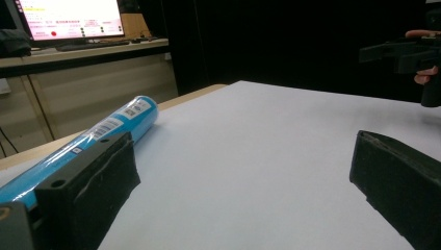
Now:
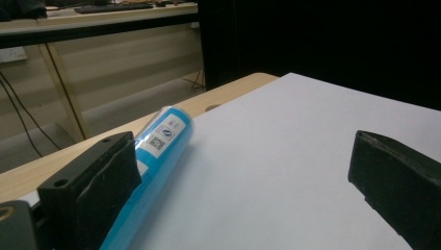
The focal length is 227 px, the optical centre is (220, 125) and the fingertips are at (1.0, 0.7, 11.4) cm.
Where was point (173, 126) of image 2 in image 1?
[141, 105]
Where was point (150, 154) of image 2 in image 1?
[124, 117]
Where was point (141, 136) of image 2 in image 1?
[118, 111]
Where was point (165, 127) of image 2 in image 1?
[136, 105]
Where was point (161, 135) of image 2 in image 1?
[133, 109]
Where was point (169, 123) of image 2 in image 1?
[138, 103]
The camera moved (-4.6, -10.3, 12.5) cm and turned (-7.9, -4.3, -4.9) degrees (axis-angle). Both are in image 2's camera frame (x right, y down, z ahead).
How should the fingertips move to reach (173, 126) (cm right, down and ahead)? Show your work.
In image 1: (141, 105)
Lens distortion: small
Without the rotation = (141, 105) rotated by (7.9, 4.3, 4.9) degrees = (161, 68)
Parallax in y = 68 - 126 = -58 px
Pixels from centre = 68 - 125 = -57 px
Depth = (focal length * move down - pixels from centre * move ahead) / parallax = (227 * (-10.3) - (-57) * 12.5) / (-58) = (-2338.1 - (-712.5)) / (-58) = -1625.6 / (-58) = 28.0 cm
Right of the camera = (x - centre x) * depth / focal length = (173 - 220) * 28.0 / 227 = -5.8 cm
Down from the camera = (y - centre y) * depth / focal length = (126 - 125) * 28.0 / 227 = 0.1 cm
From the fingertips = (right, down, depth) - fingertips = (-5.8, 0.1, 28.0) - (1.0, 0.7, 11.4) = (-6.8, -0.6, 16.6) cm
Between the fingers? no
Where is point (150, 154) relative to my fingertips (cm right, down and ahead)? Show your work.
In image 1: (124, 117)
Lens distortion: small
Without the rotation = (124, 117) rotated by (7.9, 4.3, 4.9) degrees = (144, 79)
Parallax in y = 79 - 154 = -75 px
Pixels from centre = 79 - 125 = -46 px
Depth = (focal length * move down - pixels from centre * move ahead) / parallax = (227 * (-10.3) - (-46) * 12.5) / (-75) = (-2338.1 - (-575)) / (-75) = -1763.1 / (-75) = 23.5 cm
Right of the camera = (x - centre x) * depth / focal length = (150 - 220) * 23.5 / 227 = -7.2 cm
Down from the camera = (y - centre y) * depth / focal length = (154 - 125) * 23.5 / 227 = 3.0 cm
From the fingertips = (right, down, depth) - fingertips = (-7.2, 3.0, 23.5) - (1.0, 0.7, 11.4) = (-8.2, 2.3, 12.1) cm
Between the fingers? no
